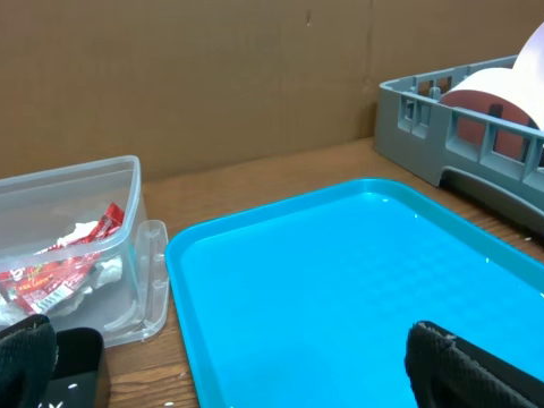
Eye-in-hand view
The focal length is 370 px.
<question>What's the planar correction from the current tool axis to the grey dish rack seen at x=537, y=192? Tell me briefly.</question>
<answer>Go 285 mm to the right and 67 mm down.</answer>
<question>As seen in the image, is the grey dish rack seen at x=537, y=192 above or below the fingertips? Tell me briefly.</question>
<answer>In the image, the grey dish rack seen at x=537, y=192 is above the fingertips.</answer>
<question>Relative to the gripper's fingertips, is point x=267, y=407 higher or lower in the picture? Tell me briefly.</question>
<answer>In the picture, point x=267, y=407 appears lower than the gripper's fingertips.</answer>
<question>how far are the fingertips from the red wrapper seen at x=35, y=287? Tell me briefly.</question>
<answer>Around 233 mm, I'd say.</answer>
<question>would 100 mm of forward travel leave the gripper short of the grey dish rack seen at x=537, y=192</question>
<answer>Yes.</answer>
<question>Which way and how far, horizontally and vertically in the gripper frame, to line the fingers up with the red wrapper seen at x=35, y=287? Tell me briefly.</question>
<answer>You'd move 147 mm to the left and 104 mm down.</answer>
